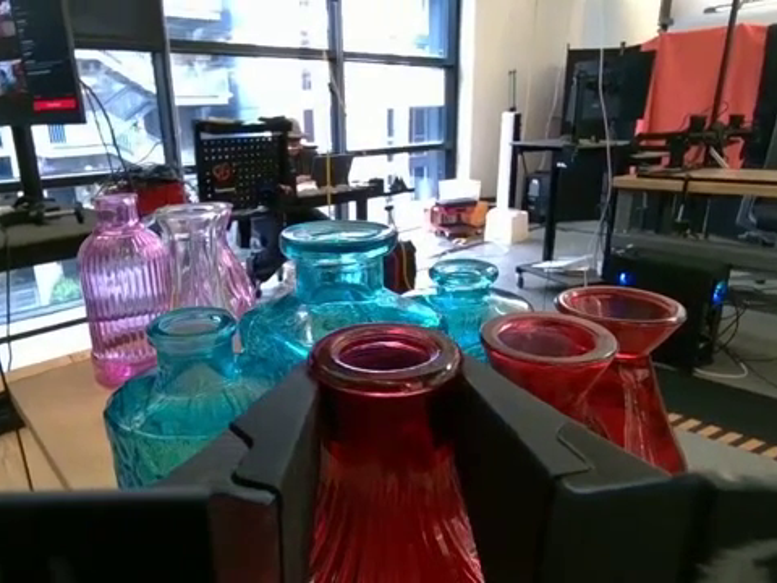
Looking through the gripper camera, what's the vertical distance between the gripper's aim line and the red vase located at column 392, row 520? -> Down: 17 mm
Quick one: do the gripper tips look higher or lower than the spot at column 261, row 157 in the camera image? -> Lower
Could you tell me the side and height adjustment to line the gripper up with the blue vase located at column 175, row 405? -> Left: 62 mm, down: 37 mm
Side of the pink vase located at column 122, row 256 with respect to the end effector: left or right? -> Left
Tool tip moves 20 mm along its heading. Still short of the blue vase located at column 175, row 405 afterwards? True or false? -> True
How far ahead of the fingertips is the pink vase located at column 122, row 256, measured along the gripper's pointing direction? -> About 238 mm
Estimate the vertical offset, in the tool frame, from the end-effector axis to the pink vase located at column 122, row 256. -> Down: 44 mm
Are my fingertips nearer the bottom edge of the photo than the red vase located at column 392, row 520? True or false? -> False
